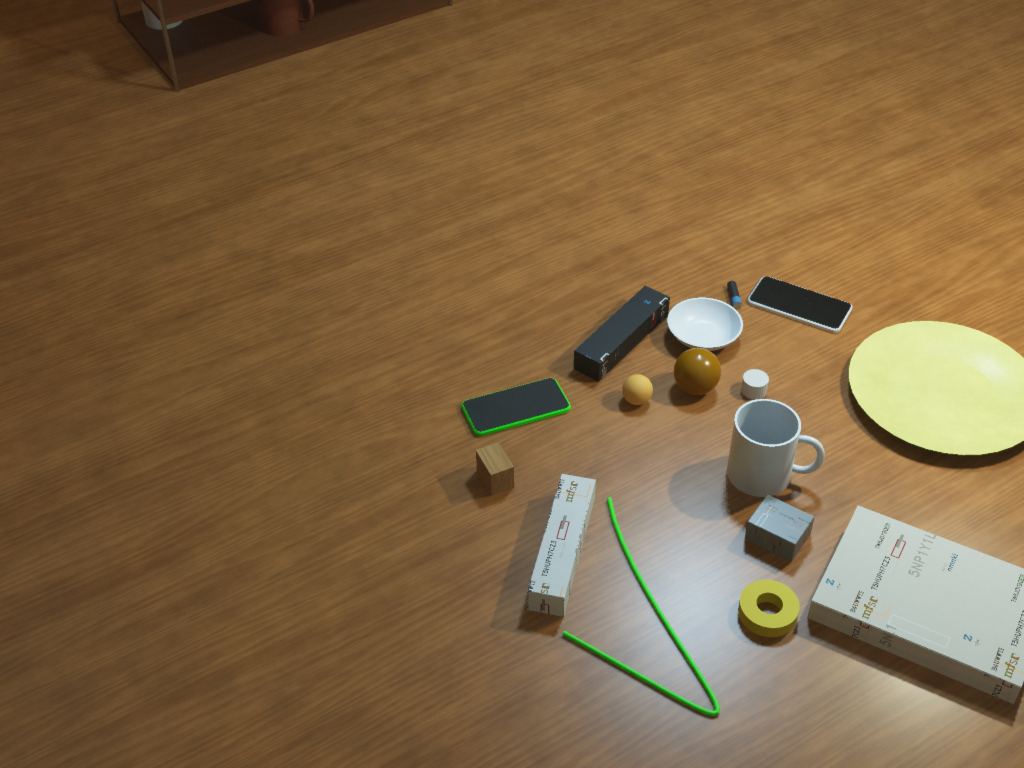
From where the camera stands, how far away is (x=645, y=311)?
194.4 centimetres

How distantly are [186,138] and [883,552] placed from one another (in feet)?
4.660

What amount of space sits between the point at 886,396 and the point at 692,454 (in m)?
0.301

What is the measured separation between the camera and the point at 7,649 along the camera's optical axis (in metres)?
1.575

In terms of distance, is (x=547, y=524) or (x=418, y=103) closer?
(x=547, y=524)

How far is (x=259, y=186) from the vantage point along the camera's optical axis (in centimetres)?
224.1

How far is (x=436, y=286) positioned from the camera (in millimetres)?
2047

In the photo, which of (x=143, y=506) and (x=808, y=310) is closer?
(x=143, y=506)

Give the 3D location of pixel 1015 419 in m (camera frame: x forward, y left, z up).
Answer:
(1.813, -0.693, -0.049)

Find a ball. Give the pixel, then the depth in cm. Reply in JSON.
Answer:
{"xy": [637, 389], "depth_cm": 182.8}

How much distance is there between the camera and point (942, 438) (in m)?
1.793

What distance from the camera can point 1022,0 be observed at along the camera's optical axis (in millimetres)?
2671

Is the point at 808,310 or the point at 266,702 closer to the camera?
the point at 266,702

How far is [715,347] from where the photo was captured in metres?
1.900

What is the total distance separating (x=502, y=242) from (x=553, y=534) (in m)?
0.640

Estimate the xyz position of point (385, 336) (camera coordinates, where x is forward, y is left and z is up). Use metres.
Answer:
(1.966, 0.189, 0.071)

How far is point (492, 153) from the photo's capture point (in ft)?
7.557

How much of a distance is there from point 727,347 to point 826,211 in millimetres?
385
